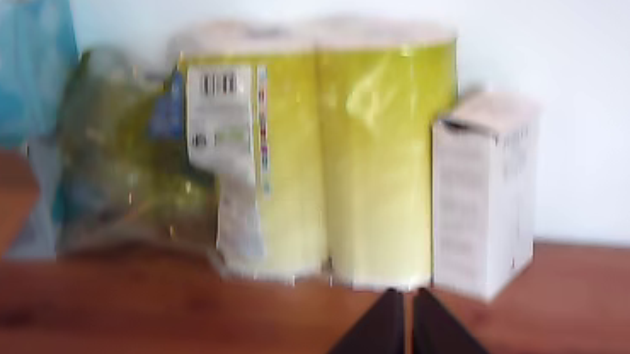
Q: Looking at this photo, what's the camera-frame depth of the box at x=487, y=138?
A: 60.5 centimetres
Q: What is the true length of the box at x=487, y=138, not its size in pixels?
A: 17.7 centimetres
